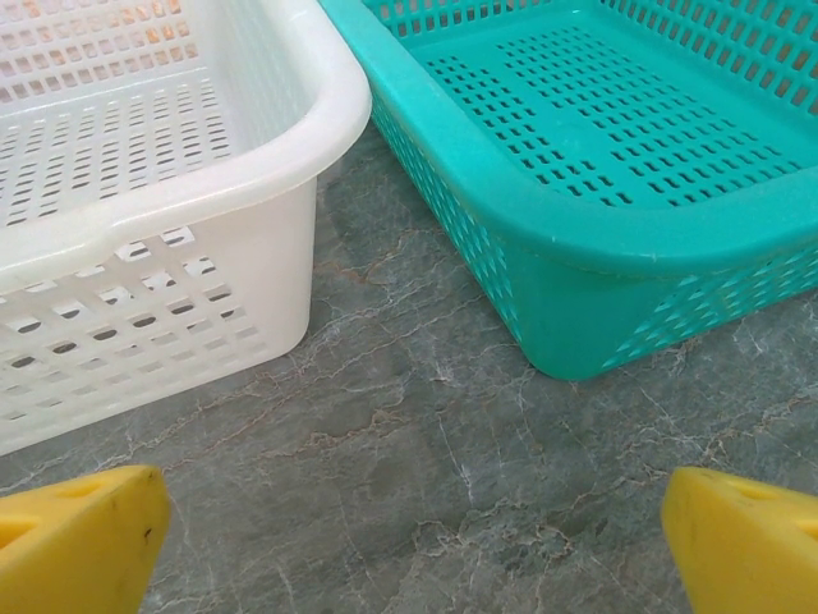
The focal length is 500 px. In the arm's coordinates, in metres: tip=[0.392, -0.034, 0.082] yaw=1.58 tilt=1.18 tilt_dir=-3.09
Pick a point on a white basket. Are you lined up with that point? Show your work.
White basket: at (157, 269)
Spot straight below the gripper: (440, 579)
Gap right in the image ≈ -0.059 m
Gap up in the image ≈ 0.048 m
Image right, in the arm's axes = (cos(yaw), sin(yaw)) = (cos(1.58), sin(1.58)) = (-0.009, 1.000)
Image up, in the arm's axes = (-sin(yaw), cos(yaw)) = (-1.000, -0.009)
Move = gap right · image right + gap up · image up = -0.059 · (-0.009, 1.000) + 0.048 · (-1.000, -0.009) = (-0.047, -0.059) m
New position = tip + move = (0.392, -0.034) + (-0.047, -0.059) = (0.345, -0.093) m
Distance to move = √((-0.047)² + (-0.059)²) = 0.075 m
Lined up (within 0.02 m)? 0.075 ≥ 0.02, so no
